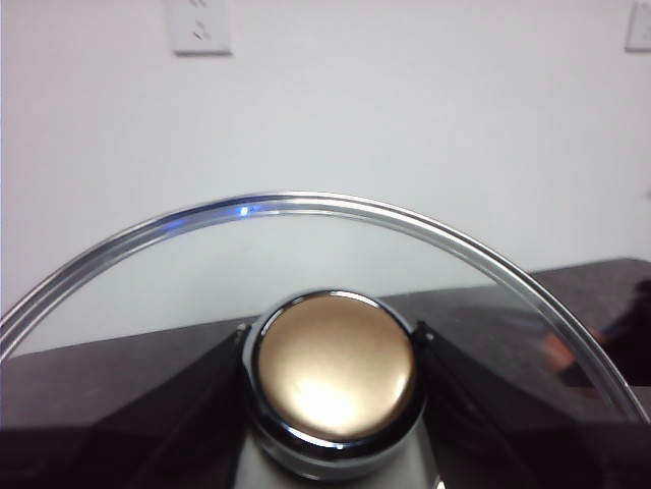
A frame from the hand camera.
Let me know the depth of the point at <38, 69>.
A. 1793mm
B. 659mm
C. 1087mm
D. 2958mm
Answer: B. 659mm
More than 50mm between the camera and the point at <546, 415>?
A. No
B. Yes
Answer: B. Yes
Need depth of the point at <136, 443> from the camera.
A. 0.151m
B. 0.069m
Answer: B. 0.069m
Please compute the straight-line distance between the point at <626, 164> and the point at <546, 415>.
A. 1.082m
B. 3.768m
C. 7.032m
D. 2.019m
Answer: A. 1.082m
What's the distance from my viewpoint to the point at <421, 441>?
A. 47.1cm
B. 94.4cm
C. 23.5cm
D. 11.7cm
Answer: D. 11.7cm
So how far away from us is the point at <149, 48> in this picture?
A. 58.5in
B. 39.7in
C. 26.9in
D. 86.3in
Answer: C. 26.9in
